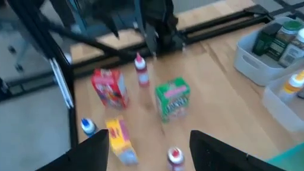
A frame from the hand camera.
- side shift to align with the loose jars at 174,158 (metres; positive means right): +0.071
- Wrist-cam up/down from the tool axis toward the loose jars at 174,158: down
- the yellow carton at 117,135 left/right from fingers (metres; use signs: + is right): -0.044
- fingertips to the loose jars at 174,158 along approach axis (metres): 0.228
